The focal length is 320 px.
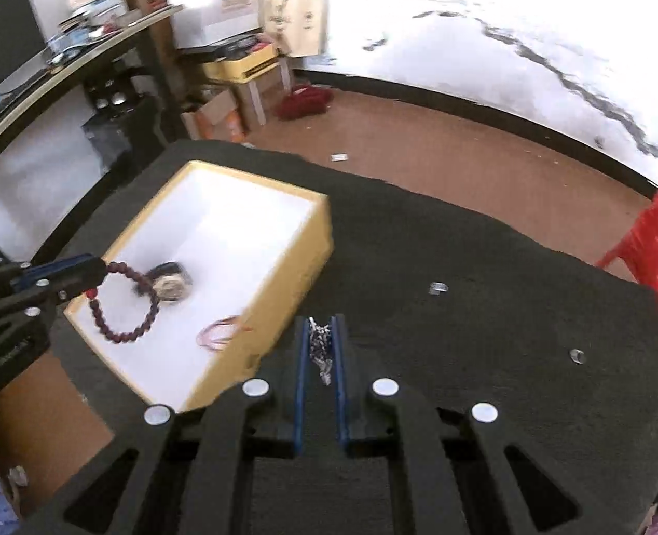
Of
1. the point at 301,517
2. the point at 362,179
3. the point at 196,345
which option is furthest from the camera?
the point at 362,179

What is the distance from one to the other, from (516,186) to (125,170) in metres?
1.662

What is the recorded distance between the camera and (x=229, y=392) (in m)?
0.077

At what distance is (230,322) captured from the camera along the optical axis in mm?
415

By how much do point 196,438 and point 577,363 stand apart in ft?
1.558

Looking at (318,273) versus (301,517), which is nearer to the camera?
(301,517)

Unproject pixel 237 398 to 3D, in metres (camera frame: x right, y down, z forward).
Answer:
(-0.023, 0.034, 0.076)

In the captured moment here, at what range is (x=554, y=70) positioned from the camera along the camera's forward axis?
0.927 metres

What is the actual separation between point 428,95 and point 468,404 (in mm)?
1503

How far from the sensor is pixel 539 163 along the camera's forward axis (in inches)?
46.45

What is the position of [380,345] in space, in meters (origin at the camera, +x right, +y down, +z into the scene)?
(0.064, 0.098, 0.387)

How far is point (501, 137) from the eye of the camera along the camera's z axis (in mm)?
1281

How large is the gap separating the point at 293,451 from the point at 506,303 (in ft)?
1.366

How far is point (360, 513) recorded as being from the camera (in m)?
0.277

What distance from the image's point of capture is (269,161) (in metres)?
0.605

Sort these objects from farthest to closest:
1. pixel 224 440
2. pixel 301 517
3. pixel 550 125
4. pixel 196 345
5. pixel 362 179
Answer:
pixel 550 125
pixel 362 179
pixel 196 345
pixel 301 517
pixel 224 440

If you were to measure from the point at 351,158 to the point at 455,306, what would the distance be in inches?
39.55

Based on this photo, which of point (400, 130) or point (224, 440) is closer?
point (224, 440)

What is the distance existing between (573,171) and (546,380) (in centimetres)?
133.8

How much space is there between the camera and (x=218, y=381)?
0.981ft

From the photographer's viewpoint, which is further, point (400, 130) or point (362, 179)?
point (400, 130)

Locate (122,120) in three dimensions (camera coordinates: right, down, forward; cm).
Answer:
(-75.3, -52.3, 88.8)

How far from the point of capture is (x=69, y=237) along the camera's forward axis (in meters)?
1.154
